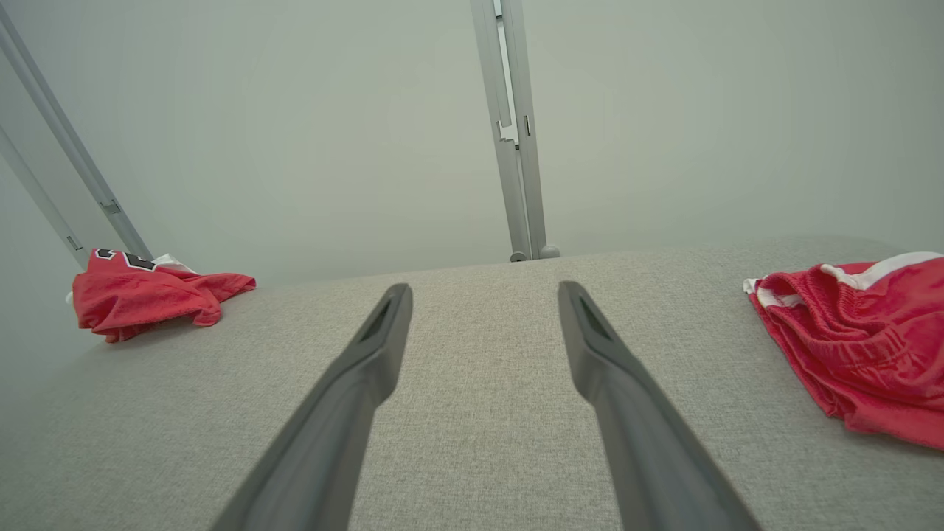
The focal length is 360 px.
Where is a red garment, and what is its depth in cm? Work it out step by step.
Pixel: (133, 293)
Edges: (73, 289), (220, 317)
Apparent size = √((220 − 73)² + (317 − 289)²) = 150 px
Actual size ≈ 18.5 cm
Depth = focal length × actual size ÷ apparent size = 360 × 18.5 ÷ 150 = 44.4 cm
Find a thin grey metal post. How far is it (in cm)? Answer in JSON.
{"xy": [99, 192], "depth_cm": 87.1}
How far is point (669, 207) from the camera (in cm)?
68.3
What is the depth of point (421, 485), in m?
0.22
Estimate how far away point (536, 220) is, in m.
0.74
